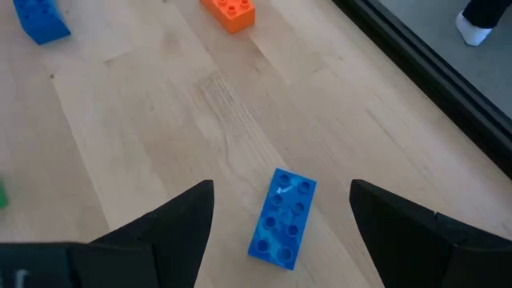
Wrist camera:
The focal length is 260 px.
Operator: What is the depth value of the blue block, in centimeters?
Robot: The depth is 17.8 cm.
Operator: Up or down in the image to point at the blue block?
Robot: Down, in the camera frame.
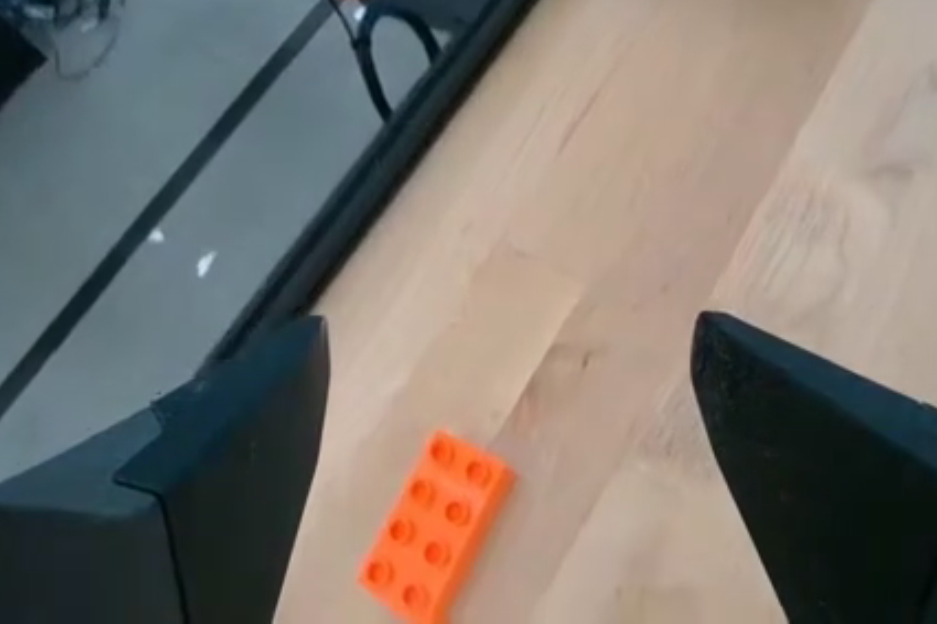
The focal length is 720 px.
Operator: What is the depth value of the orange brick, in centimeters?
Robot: The depth is 26.1 cm.
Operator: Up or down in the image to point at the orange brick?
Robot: Down, in the camera frame.
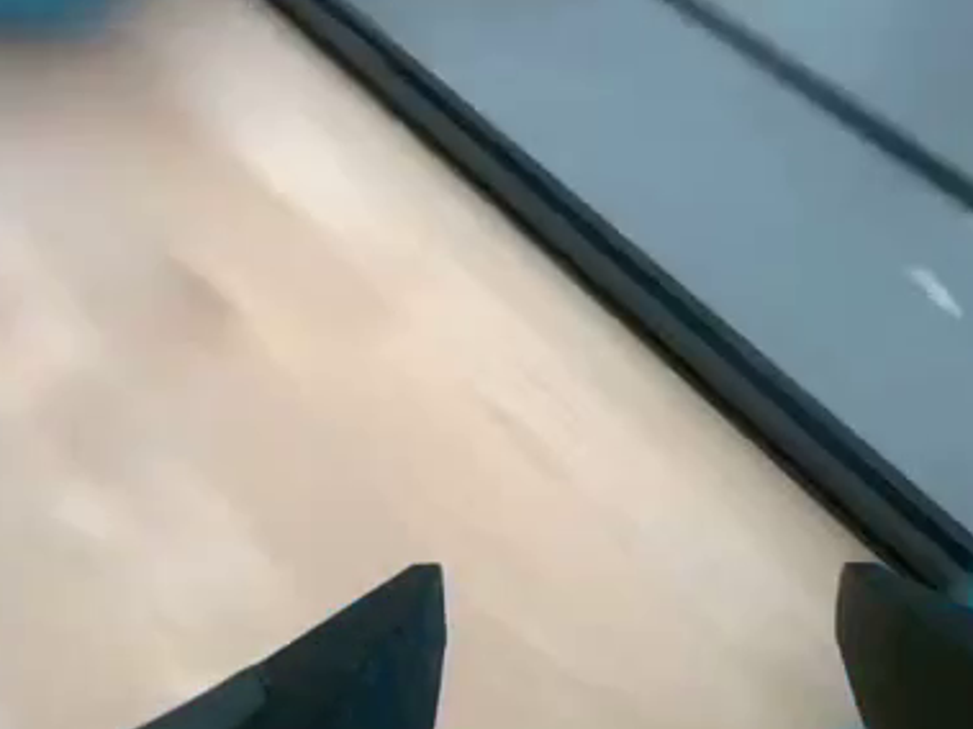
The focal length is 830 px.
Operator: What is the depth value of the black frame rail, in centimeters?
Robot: The depth is 31.5 cm.
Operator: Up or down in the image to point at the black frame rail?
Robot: Up, in the camera frame.
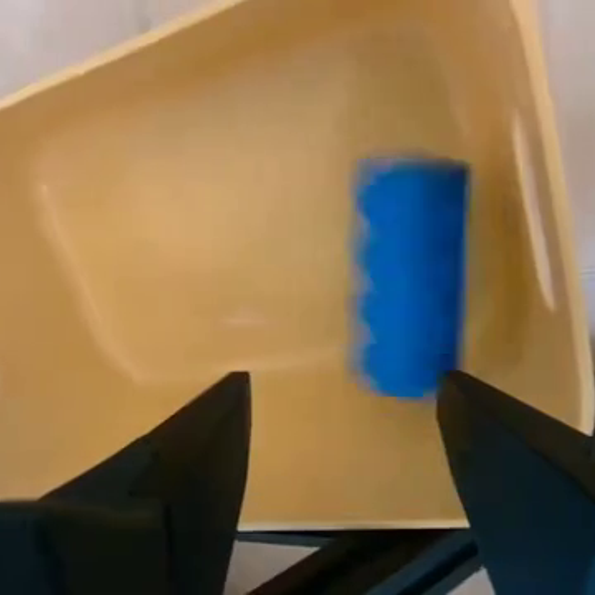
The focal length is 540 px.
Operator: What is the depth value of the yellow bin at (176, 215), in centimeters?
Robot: The depth is 21.1 cm.
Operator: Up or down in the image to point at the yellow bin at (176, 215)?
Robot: Up, in the camera frame.
